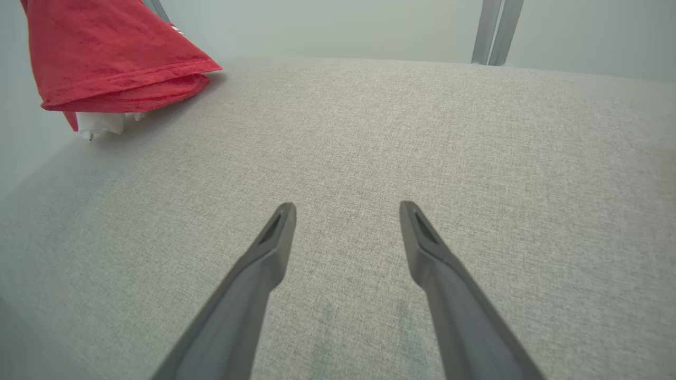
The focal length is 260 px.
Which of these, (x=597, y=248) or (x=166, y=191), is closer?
(x=597, y=248)

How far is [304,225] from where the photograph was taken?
0.211m

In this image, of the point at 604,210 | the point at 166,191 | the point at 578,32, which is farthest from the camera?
the point at 578,32

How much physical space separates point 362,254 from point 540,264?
4.52 inches

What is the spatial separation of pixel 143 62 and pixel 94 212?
0.221 meters

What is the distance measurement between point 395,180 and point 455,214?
0.055 m

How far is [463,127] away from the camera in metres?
0.254

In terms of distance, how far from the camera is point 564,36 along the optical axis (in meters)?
0.509

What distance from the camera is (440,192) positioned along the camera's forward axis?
209 millimetres

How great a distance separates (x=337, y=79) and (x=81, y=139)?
41.0 cm

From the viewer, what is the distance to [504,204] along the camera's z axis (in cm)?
19.3

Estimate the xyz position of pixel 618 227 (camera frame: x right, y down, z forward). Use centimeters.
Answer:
(19.2, 2.7, 16.9)

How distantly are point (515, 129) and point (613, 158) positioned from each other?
0.078 m

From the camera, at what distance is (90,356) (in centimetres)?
19.5

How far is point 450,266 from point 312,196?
0.161m

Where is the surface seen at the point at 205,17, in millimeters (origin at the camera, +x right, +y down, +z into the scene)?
(-424, -550, 815)

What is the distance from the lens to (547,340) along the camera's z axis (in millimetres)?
140

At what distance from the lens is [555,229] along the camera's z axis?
0.175 m

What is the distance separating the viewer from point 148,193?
0.888ft

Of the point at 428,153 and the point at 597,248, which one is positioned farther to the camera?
the point at 428,153

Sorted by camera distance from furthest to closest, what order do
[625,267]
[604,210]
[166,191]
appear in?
[166,191] > [604,210] > [625,267]

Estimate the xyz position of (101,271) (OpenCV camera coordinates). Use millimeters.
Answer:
(-215, 76, 228)

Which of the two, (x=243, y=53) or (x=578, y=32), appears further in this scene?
(x=243, y=53)
